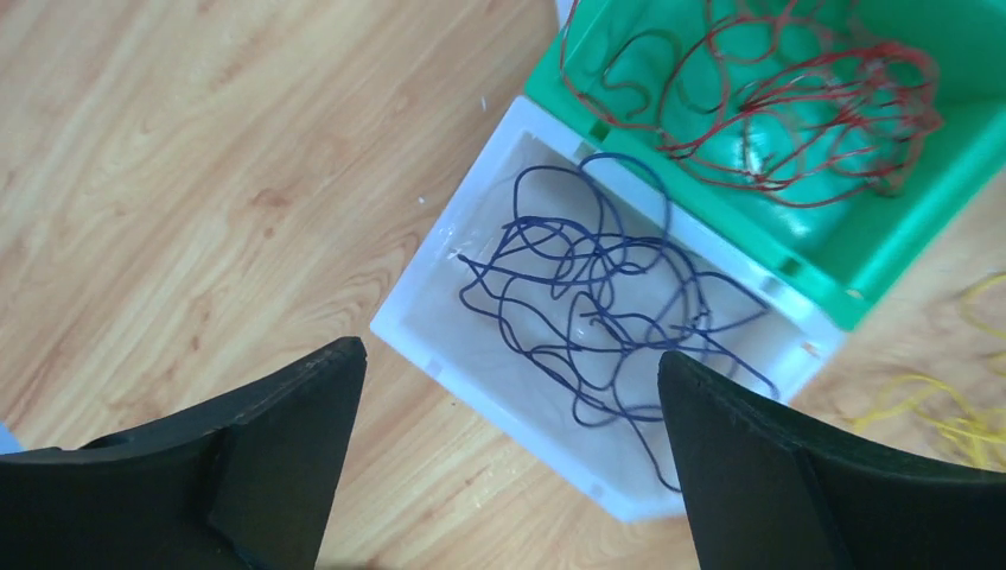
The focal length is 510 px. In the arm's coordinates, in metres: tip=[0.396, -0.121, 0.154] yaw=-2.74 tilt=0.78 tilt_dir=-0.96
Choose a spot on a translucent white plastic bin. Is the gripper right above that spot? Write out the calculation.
Translucent white plastic bin: pixel (445, 337)
Where the gripper would land: (563, 297)
Offset right in the image ≈ -0.048 m
Offset up in the image ≈ -0.014 m
Image right, in the arm's axes = (cos(yaw), sin(yaw)) = (cos(-2.74), sin(-2.74)) = (-0.920, -0.391)
Image up, in the arm's axes = (-sin(yaw), cos(yaw)) = (0.391, -0.920)
Move = offset right × image right + offset up × image up = -0.048 × (-0.920, -0.391) + (-0.014) × (0.391, -0.920) = (0.039, 0.032) m
Target = tip + move = (0.396, -0.121) + (0.039, 0.032) = (0.435, -0.089) m
Distance to move = √(0.039² + 0.032²) = 0.050 m
Lined up (within 0.02 m)? 0.050 ≥ 0.02, so no
